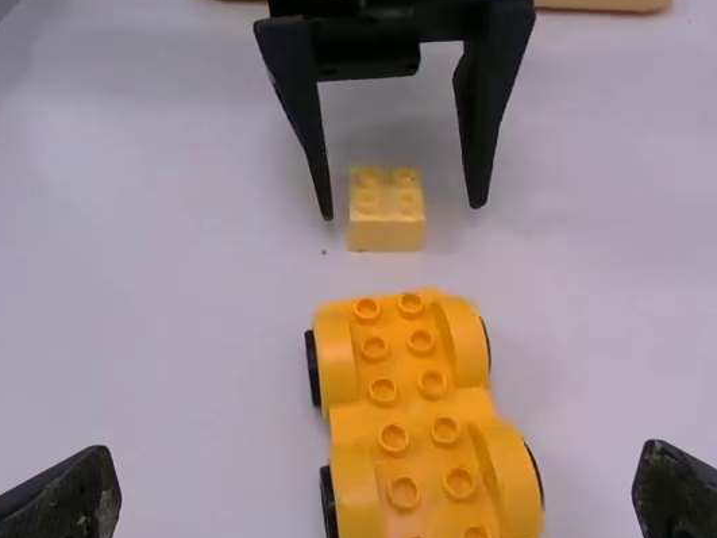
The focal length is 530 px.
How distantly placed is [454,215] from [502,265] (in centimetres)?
3.6

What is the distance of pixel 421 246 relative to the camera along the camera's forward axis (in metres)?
0.24

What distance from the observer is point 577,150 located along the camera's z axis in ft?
0.95

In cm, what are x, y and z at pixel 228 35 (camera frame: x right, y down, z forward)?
(-8.9, -16.0, 36.7)

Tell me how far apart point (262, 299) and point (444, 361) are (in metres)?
0.08

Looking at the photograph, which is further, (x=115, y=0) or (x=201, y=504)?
(x=115, y=0)

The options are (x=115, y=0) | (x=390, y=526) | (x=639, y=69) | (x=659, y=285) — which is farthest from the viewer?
(x=115, y=0)

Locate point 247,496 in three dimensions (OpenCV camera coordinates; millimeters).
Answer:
(-35, 72, 168)

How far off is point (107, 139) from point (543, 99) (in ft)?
0.83

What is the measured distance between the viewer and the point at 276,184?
0.27m

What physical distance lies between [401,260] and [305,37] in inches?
3.87

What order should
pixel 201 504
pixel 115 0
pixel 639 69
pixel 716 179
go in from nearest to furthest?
1. pixel 201 504
2. pixel 716 179
3. pixel 639 69
4. pixel 115 0

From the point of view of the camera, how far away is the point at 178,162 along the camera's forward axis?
0.28 metres

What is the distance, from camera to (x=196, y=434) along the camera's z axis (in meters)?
0.18

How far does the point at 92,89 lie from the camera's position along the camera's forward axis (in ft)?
1.05

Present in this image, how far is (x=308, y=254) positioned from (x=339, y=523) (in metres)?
0.12

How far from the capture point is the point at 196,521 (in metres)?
0.16

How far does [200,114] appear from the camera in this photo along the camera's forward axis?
305 millimetres

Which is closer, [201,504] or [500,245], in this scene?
[201,504]

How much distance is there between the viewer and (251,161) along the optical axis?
0.28m

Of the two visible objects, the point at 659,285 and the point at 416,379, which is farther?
the point at 659,285

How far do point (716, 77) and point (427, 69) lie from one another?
7.62 inches

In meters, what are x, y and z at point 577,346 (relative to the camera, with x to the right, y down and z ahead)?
(0.087, 0.031, 0.206)
